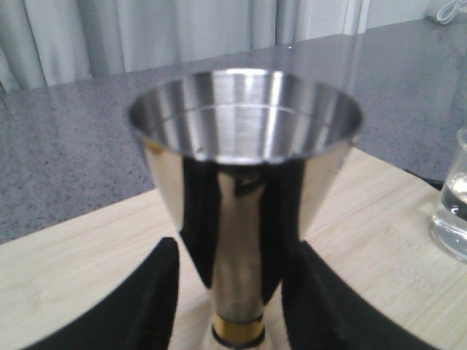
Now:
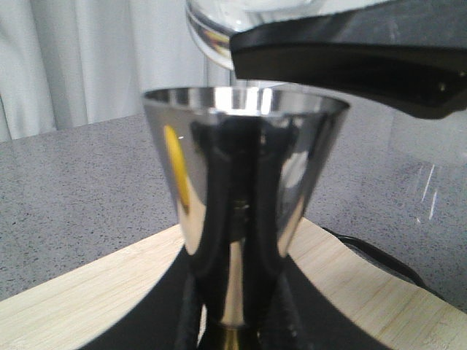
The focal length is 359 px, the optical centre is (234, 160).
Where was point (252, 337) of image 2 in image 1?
on the gripper
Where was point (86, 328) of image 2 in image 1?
[122, 268]
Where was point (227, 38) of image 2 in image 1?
out of view
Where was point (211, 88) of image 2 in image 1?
moved
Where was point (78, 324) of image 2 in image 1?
[113, 264]
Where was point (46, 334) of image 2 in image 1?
[75, 273]
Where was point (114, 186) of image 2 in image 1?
hidden
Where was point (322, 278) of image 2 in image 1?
[412, 223]
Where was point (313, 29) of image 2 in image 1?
moved
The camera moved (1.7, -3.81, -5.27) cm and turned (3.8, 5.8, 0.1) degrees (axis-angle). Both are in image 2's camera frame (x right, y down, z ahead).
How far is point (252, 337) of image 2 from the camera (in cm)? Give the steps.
Same point in image 1: it moves with the camera, so can't triangulate
Depth by eye ≈ 7.5 cm
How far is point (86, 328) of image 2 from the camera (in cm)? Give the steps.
Same point in image 1: (122, 268)
Lens distortion: small
Corrected for the turn = (122, 268) rotated by (-3.8, -5.8, -0.1) degrees = (78, 300)
Shift in y = 300 - 328 = -28 px
Pixels from centre = 300 - 160 = 140 px
Depth = (focal length × move down - pixels from centre × move ahead) / shift = (359 × (-3.81) - 140 × (-5.27)) / (-28) = (-1367.79 - (-737.8)) / (-28) = -629.99 / (-28) = 22.5 cm
